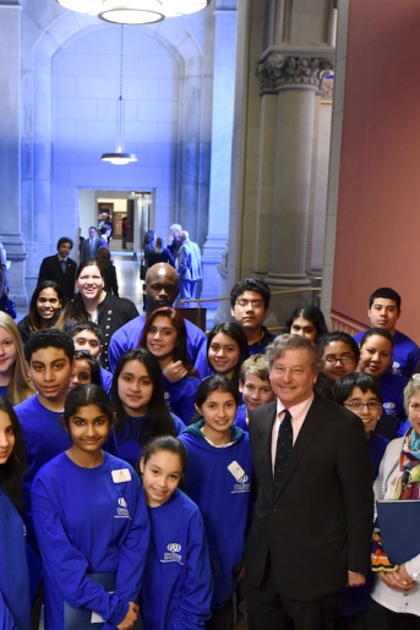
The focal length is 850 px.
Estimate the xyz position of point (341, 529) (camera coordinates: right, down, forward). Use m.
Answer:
(0.50, 0.83, 3.29)

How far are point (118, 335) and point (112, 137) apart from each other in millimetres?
19152

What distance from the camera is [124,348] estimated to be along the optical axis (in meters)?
4.93

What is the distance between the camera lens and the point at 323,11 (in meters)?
11.3

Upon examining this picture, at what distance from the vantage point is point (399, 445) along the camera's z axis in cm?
346

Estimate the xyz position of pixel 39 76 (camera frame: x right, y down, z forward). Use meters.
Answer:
(-4.34, -6.05, 21.85)

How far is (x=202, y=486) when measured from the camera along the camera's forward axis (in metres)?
3.48

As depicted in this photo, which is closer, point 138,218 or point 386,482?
point 386,482

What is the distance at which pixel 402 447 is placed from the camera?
3436mm

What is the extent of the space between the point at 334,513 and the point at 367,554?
0.20m

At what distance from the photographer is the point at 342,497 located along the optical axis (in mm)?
3310

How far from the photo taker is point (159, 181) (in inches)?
942

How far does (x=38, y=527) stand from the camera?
9.45ft

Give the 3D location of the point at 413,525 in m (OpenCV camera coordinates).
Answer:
(0.76, 0.79, 3.23)

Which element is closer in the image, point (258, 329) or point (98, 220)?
point (258, 329)

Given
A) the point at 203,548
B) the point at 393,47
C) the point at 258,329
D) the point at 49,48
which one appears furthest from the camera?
the point at 49,48

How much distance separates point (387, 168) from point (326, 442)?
374 cm

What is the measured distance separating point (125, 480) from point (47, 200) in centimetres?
2051

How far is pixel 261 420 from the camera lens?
11.3 ft

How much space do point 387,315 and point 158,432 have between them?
1.95m

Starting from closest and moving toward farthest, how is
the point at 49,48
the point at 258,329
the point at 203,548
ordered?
the point at 203,548, the point at 258,329, the point at 49,48

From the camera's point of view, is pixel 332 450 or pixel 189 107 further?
pixel 189 107

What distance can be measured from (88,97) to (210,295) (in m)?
8.40
